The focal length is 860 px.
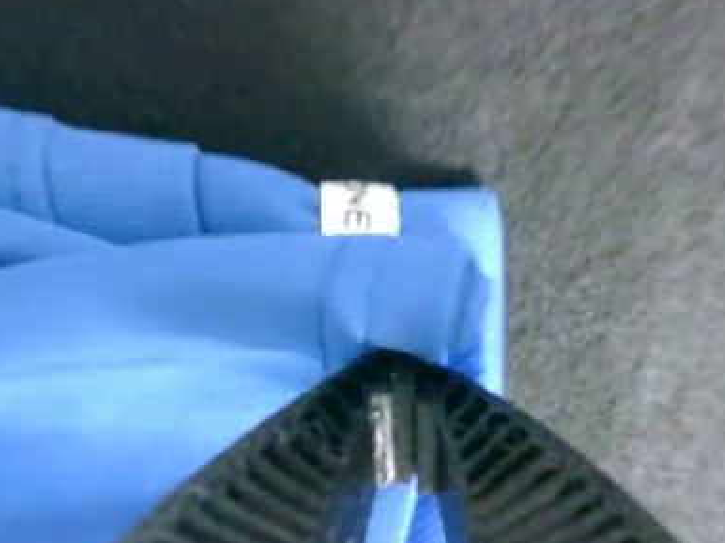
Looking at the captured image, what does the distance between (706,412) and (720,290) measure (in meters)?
0.02

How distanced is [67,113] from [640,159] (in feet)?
0.30

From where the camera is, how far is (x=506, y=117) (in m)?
0.14

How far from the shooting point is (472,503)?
0.323ft

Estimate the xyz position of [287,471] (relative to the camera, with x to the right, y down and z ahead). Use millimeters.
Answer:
(-9, 24, 105)

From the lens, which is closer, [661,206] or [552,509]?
[552,509]

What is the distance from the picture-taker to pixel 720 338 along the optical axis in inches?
5.70

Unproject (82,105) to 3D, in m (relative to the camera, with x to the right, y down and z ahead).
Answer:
(-0.045, -0.027, 0.144)

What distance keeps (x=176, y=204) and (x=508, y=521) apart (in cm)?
6.8

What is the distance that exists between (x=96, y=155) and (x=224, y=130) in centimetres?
2.1

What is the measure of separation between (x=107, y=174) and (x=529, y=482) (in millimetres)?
75

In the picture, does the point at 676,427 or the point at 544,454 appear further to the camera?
the point at 676,427

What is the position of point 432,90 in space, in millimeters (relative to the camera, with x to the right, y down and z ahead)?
(11, -29, 137)

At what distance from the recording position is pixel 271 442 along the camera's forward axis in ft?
0.35

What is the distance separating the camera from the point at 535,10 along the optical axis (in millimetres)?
132

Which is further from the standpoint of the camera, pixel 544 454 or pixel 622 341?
pixel 622 341

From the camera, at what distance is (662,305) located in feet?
0.47

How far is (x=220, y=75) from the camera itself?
14.0 centimetres

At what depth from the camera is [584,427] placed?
0.498ft

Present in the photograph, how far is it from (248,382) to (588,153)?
65 mm

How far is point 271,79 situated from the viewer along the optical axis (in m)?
0.14
